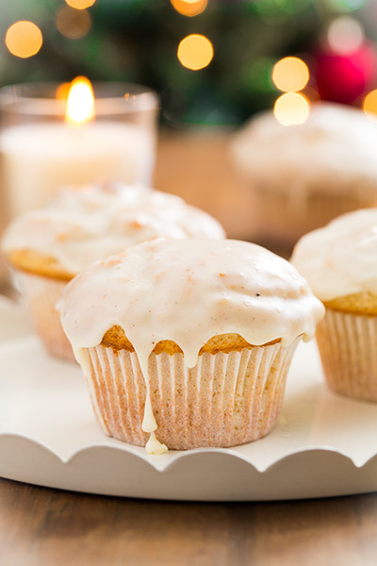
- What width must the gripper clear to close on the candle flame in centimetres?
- 1.2 centimetres
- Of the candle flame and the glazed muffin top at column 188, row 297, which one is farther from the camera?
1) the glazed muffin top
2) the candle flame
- 2
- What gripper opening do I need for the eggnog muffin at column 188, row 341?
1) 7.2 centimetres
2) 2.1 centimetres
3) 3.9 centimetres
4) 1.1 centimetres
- 1
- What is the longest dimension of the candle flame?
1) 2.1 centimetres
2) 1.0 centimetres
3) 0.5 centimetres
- 1
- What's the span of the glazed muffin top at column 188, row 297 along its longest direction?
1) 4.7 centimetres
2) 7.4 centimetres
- 2
